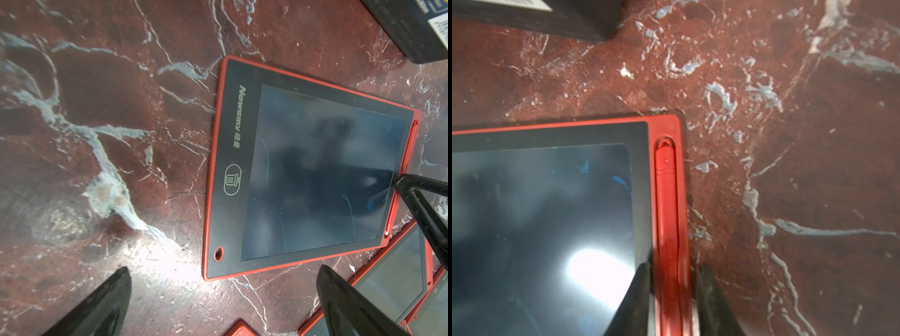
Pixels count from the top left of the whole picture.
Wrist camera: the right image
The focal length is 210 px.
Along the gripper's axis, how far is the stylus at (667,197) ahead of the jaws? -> The gripper's remaining advance to be level with the stylus at (667,197) is 1.6 cm.
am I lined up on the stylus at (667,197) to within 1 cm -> no
